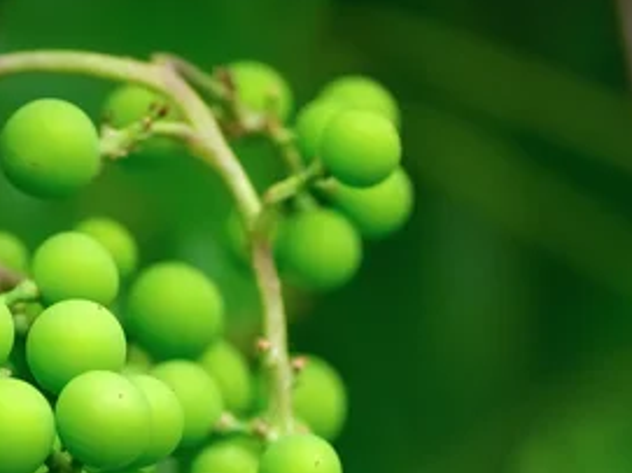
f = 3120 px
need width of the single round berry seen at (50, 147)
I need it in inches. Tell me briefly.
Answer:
Roughly 0.4 inches.
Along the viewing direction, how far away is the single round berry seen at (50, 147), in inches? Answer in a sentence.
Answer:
The camera is 13.7 inches from the single round berry seen at (50, 147).
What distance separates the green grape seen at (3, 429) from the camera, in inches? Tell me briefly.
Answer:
Roughly 12.4 inches from the viewpoint.
